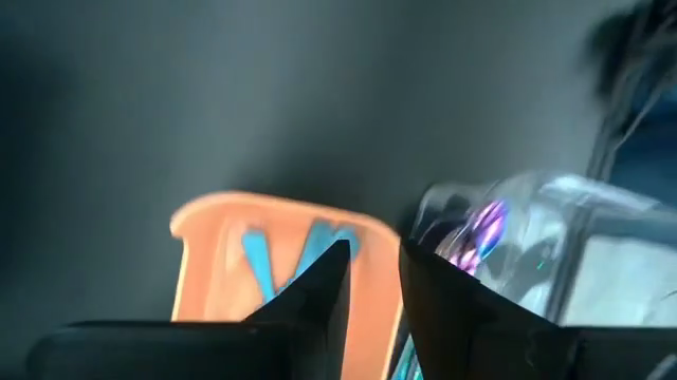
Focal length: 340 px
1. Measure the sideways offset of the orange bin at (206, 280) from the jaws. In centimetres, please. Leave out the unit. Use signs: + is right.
-11.5
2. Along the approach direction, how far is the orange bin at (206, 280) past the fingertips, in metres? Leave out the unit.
0.128
